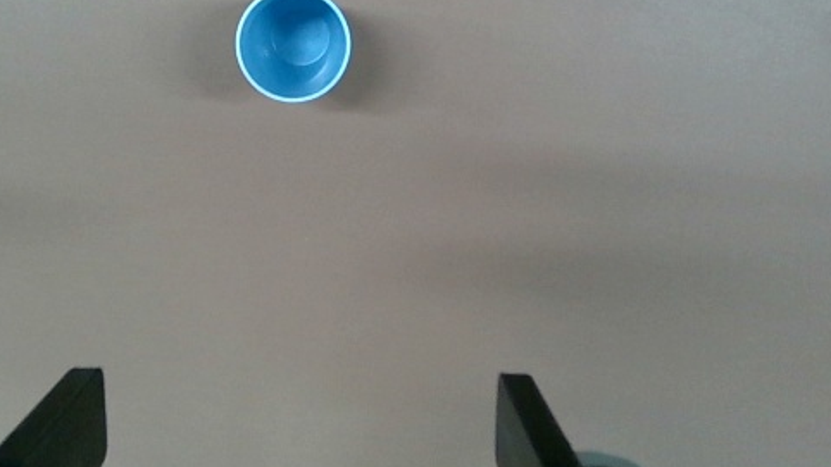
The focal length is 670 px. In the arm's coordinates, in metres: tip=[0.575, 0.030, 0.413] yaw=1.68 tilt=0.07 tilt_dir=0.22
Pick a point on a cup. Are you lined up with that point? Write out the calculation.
Cup: pixel (290, 33)
Going straight down, the gripper lands at: (329, 125)
Gap right in the image ≈ -0.031 m
Gap up in the image ≈ 0.078 m
Image right, in the arm's axes = (cos(yaw), sin(yaw)) = (cos(1.68), sin(1.68)) = (-0.109, 0.994)
Image up, in the arm's axes = (-sin(yaw), cos(yaw)) = (-0.994, -0.109)
Move = gap right × image right + gap up × image up = -0.031 × (-0.109, 0.994) + 0.078 × (-0.994, -0.109) = (-0.074, -0.039) m
Target = tip + move = (0.575, 0.030) + (-0.074, -0.039) = (0.501, -0.009) m
Length of the move = √((-0.074)² + (-0.039)²) = 0.084 m
Lined up (within 0.02 m)? 0.084 ≥ 0.02, so no
